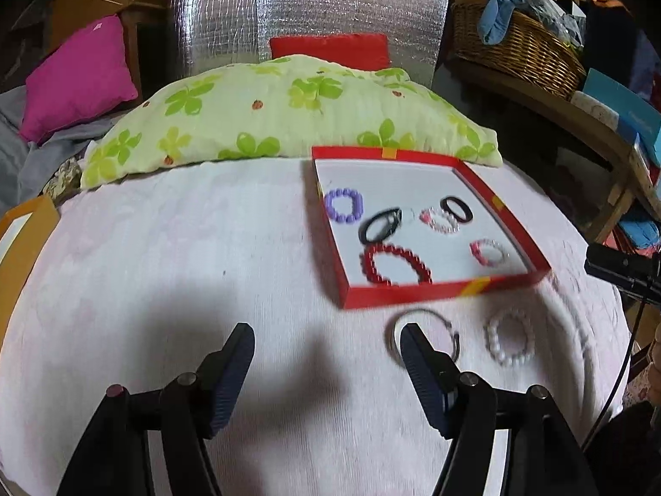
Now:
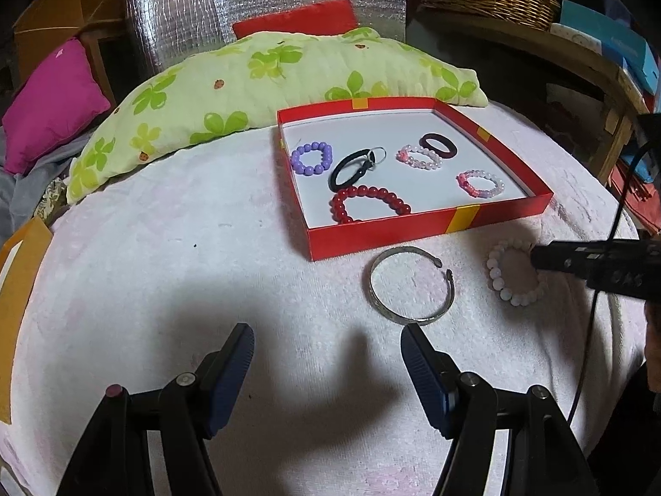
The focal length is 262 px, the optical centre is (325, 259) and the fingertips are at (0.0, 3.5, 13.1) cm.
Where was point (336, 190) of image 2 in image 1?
[366, 243]
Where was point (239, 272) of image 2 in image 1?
[270, 309]
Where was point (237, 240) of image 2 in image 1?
[268, 275]
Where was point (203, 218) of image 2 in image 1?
[232, 245]
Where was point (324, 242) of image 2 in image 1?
[354, 294]
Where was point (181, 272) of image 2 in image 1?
[208, 298]
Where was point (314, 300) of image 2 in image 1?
[342, 347]
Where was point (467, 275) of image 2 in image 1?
[470, 337]
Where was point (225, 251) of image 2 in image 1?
[255, 285]
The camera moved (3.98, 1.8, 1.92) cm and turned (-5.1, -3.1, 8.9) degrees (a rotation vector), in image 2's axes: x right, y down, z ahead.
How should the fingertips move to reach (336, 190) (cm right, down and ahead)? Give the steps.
In image 1: (366, 243)
Lens distortion: small
Without the rotation = (366, 243) rotated by (5.1, 3.1, -8.9) degrees = (376, 212)
Parallax in x = 376 - 336 = 40 px
Pixels from centre = 376 - 325 = 51 px
Depth = (focal length · move right - pixels from centre · move ahead) / parallax = (262 · 3.98 - 51 · 1.92) / 40 = (1042.76 - 97.92) / 40 = 944.84 / 40 = 23.6 cm
Right of the camera ≈ 1.0 cm
Down from the camera ≈ -6.4 cm
From the fingertips = (right, down, depth) - fingertips = (1.0, -6.4, 23.6) - (0.0, 3.5, 13.1) = (1.0, -9.9, 10.5) cm
Between the fingers? no
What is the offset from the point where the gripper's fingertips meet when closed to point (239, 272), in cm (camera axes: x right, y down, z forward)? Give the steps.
In image 1: (270, 309)
Lens distortion: small
Without the rotation = (270, 309) rotated by (5.1, 3.1, -8.9) degrees = (292, 292)
Parallax in x = 292 - 239 = 53 px
Pixels from centre = 292 - 325 = -33 px
Depth = (focal length · move right - pixels from centre · move ahead) / parallax = (262 · 3.98 - (-33) · 1.92) / 53 = (1042.76 - (-63.36)) / 53 = 1106.12 / 53 = 20.9 cm
Right of the camera ≈ -7.1 cm
Down from the camera ≈ 1.1 cm
From the fingertips = (right, down, depth) - fingertips = (-7.1, 1.1, 20.9) - (0.0, 3.5, 13.1) = (-7.1, -2.4, 7.8) cm
Between the fingers? no
